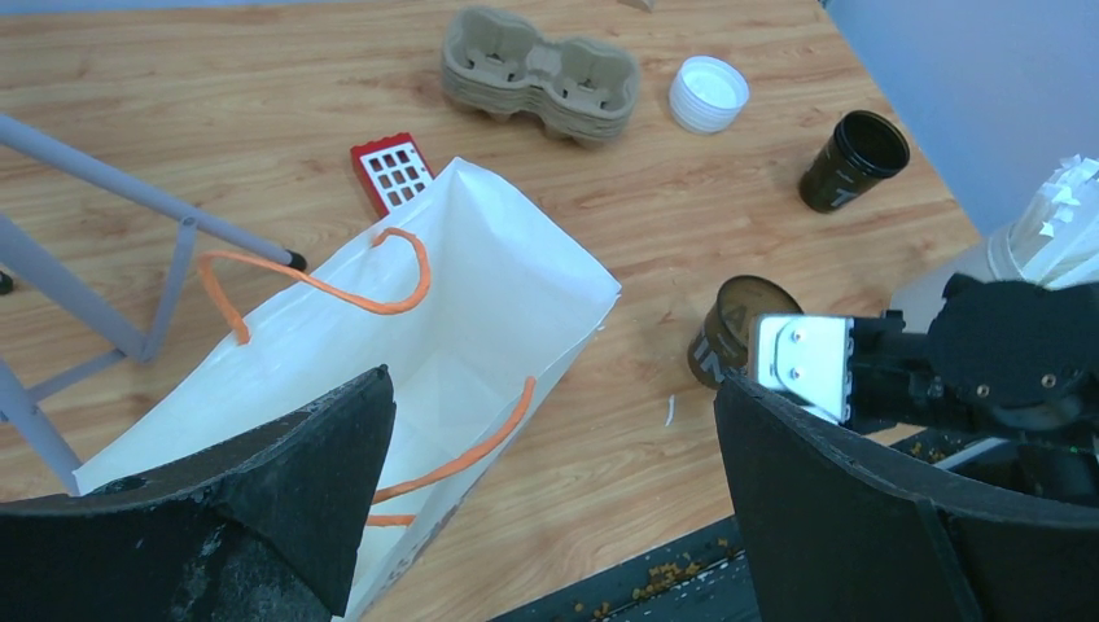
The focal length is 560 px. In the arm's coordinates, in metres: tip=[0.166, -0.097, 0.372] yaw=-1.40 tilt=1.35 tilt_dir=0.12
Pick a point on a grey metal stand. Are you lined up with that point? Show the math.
Grey metal stand: at (29, 259)
Where the gripper would land if it went straight down: (466, 523)
Error right in the picture ≈ -0.264 m
Error up in the picture ≈ 0.113 m
Picture right, in the arm's axes = (cos(yaw), sin(yaw)) = (cos(-1.40), sin(-1.40)) = (0.170, -0.985)
Picture up, in the arm's axes = (-sin(yaw), cos(yaw)) = (0.985, 0.170)
Move = error right × picture right + error up × picture up = -0.264 × (0.170, -0.985) + 0.113 × (0.985, 0.170) = (0.066, 0.279) m
New position = tip + move = (0.166, -0.097) + (0.066, 0.279) = (0.232, 0.182) m
Length of the move = √(0.066² + 0.279²) = 0.287 m
Lined up (within 0.02 m)? 0.287 ≥ 0.02, so no
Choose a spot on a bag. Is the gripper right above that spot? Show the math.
Bag: at (478, 342)
Where the gripper would land if it went straight down: (466, 523)
Error right in the picture ≈ -0.006 m (measured in the arm's xy plane; from this camera angle, the point appears right of the landing spot)
Error up in the picture ≈ 0.127 m
Picture right, in the arm's axes = (cos(yaw), sin(yaw)) = (cos(-1.40), sin(-1.40)) = (0.170, -0.985)
Picture up, in the arm's axes = (-sin(yaw), cos(yaw)) = (0.985, 0.170)
Move = error right × picture right + error up × picture up = -0.006 × (0.170, -0.985) + 0.127 × (0.985, 0.170) = (0.124, 0.028) m
New position = tip + move = (0.166, -0.097) + (0.124, 0.028) = (0.290, -0.069) m
Length of the move = √(0.124² + 0.028²) = 0.127 m
Lined up (within 0.02 m)? 0.127 ≥ 0.02, so no
